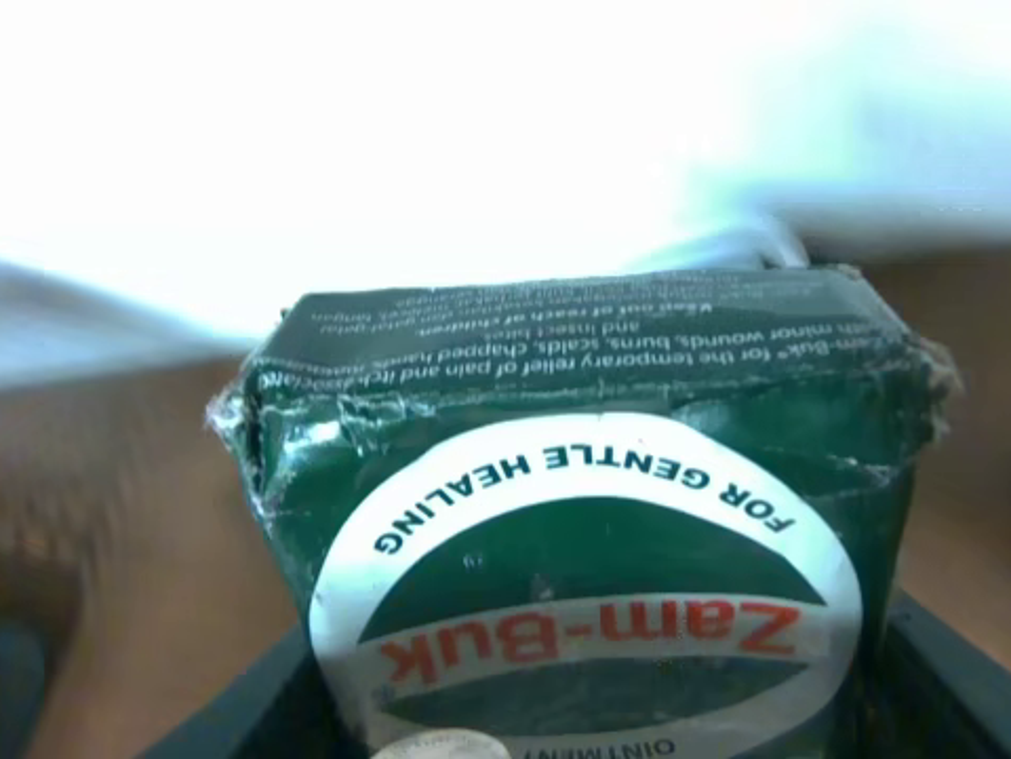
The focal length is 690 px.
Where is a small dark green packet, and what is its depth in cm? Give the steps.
Location: (576, 466)
Endpoints: (259, 521), (904, 511)
Size in the image = √((904 − 259)² + (521 − 511)²) = 645 px
Physical size ≈ 6.2 cm
Depth = focal length × physical size ÷ size in the image = 690 × 6.2 ÷ 645 = 6.6 cm
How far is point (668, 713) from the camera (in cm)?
6.9
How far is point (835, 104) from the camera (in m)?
0.240
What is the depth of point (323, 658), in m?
0.069
